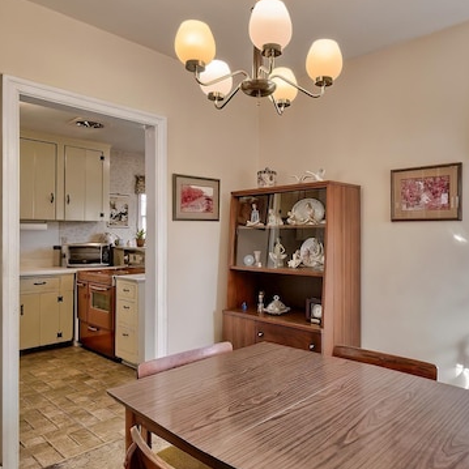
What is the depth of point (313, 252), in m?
2.793
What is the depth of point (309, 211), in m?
2.805
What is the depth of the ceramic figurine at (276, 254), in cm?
299.0
